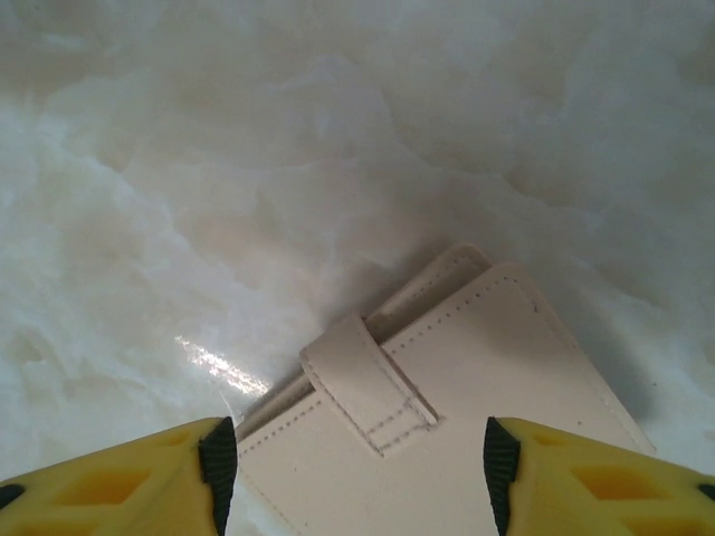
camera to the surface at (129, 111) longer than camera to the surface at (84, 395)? no
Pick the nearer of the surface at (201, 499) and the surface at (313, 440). the surface at (201, 499)
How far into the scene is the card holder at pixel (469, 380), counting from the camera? 12.2 cm
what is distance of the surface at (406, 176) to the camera 12.8 cm
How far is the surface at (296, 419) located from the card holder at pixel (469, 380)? 5.2 cm
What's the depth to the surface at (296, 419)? 13.2 cm
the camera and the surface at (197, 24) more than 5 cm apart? yes
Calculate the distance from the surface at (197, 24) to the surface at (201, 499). 12.7 cm
